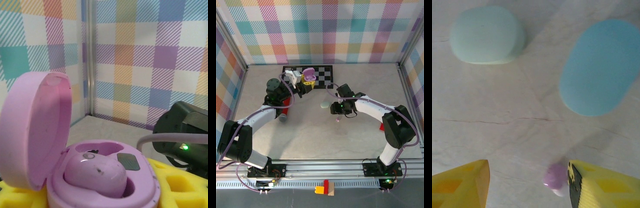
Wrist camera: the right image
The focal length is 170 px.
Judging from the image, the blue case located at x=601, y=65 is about 59 mm long.
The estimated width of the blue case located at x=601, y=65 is 39 mm.
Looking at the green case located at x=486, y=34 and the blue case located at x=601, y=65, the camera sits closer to the blue case.
